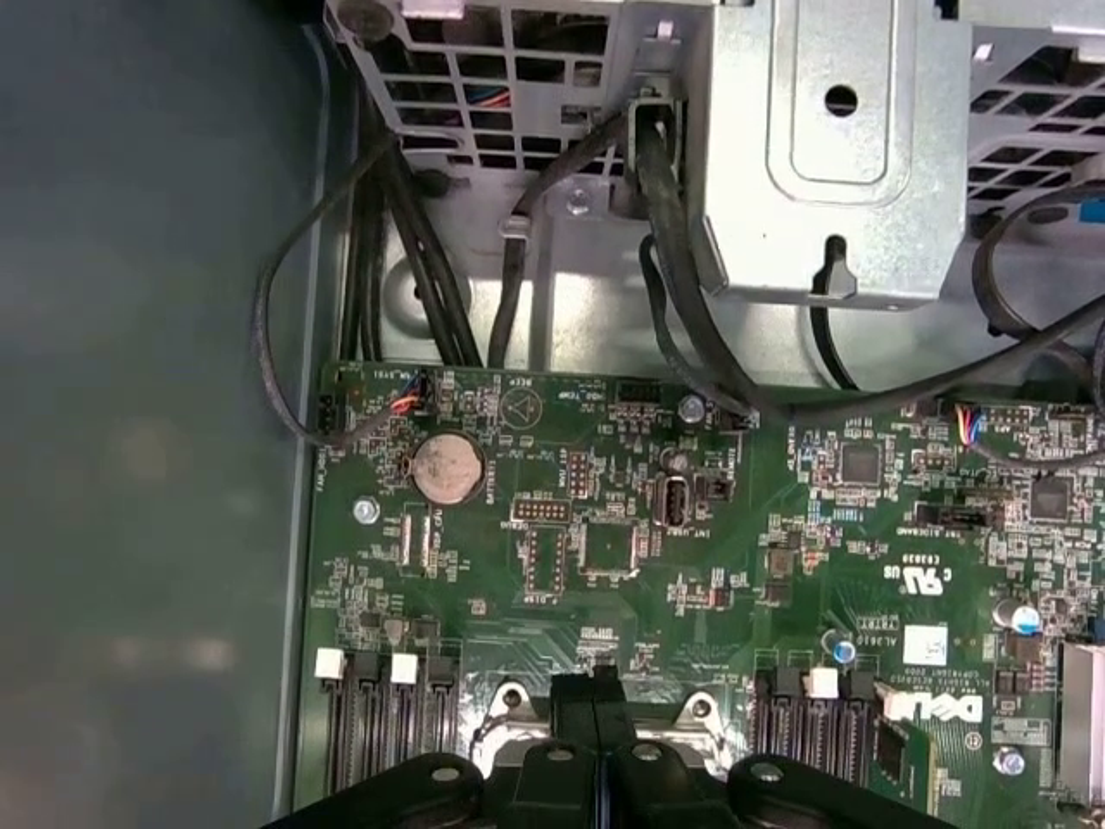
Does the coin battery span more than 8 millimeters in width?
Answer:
yes
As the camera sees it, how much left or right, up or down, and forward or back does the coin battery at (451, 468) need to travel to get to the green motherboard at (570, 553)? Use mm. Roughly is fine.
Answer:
right: 34 millimeters; down: 25 millimeters; forward: 6 millimeters
